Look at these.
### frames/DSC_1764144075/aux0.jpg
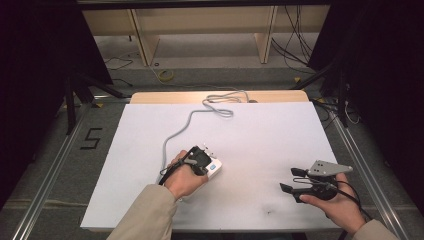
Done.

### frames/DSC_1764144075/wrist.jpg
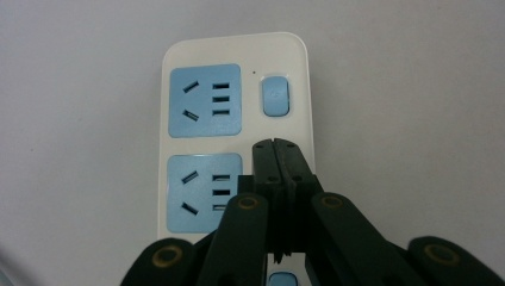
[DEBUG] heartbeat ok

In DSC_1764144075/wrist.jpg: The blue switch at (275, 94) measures 1.2 cm across.
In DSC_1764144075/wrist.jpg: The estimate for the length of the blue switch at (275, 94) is 1.9 cm.
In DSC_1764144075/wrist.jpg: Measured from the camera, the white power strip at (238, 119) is 12.0 cm away.
